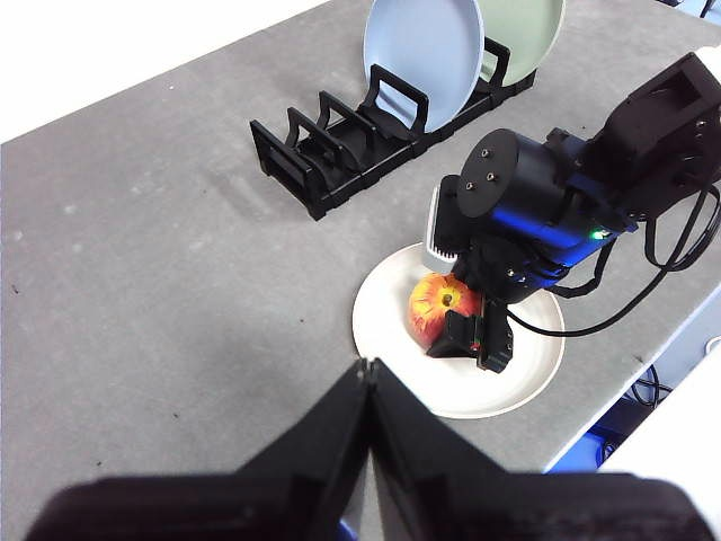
Prompt: Find the depth of the table at (148,283). Report lengths in centimetres.
Response: 56.6

Prompt: the depth at the apple at (434,306)? Report lengths in centimetres.
Response: 47.3

Prompt: The yellow plate at (530,361) or the pale green plate at (524,34), farther from camera?
Response: pale green plate

Prompt: Need depth of the plate rack at (339,158) from the camera. Report lengths in centimetres.
Response: 60.0

Prompt: If I drew a straight line from the apple at (434,306) to the table at (148,283), how long would it be? Report lengths in centimetres.
Response: 31.8

Prompt: Compute the depth of the spot at pixel (573,42) in camera coordinates. Report lengths in centimetres.
Response: 80.0

